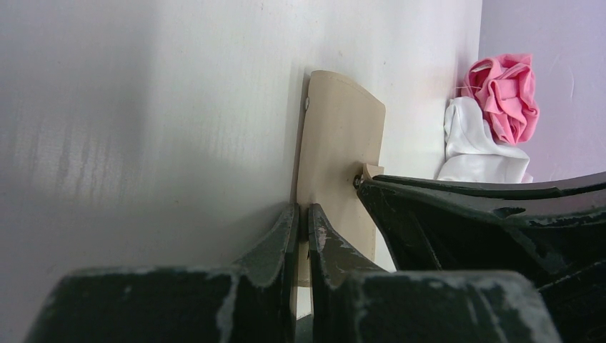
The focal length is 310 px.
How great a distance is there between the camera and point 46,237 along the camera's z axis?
72 millimetres

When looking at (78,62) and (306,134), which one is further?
(306,134)

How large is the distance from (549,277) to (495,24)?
777 millimetres

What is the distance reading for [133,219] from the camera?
89 mm

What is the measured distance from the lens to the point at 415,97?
0.993 feet

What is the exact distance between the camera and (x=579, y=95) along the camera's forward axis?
0.591 m

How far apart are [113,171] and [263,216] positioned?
6.3 centimetres

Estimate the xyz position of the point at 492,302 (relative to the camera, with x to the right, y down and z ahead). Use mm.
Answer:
(18, 13, 30)

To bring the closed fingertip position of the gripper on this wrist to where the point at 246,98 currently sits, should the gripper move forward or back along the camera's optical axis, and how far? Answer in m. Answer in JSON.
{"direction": "back", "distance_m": 0.027}

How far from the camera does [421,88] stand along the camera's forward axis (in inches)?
12.56

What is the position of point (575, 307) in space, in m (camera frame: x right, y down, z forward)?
(0.075, 0.038, 0.085)

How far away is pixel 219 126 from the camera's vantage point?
11.2cm

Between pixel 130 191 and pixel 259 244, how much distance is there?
0.132 feet

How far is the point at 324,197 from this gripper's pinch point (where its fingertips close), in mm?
13

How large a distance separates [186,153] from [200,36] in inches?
1.57

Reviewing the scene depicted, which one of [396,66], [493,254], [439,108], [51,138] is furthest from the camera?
[439,108]

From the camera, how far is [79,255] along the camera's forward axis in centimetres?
7.8

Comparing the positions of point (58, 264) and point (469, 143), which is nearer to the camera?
point (58, 264)

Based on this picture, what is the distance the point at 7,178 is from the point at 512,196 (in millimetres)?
153

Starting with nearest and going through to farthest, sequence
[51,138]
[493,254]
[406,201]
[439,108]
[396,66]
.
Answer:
[51,138] < [493,254] < [406,201] < [396,66] < [439,108]

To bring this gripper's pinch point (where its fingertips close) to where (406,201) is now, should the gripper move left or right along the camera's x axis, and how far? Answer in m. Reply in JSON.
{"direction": "right", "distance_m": 0.047}

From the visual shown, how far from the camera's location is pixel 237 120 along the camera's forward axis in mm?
119

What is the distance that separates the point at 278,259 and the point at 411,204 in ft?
0.256

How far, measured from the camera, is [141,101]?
0.089m

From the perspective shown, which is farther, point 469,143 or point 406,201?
point 469,143

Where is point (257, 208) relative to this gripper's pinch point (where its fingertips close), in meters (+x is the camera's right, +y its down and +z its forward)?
(-0.019, -0.003, -0.018)

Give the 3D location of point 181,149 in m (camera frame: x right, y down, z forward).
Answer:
(-0.041, -0.007, 0.100)
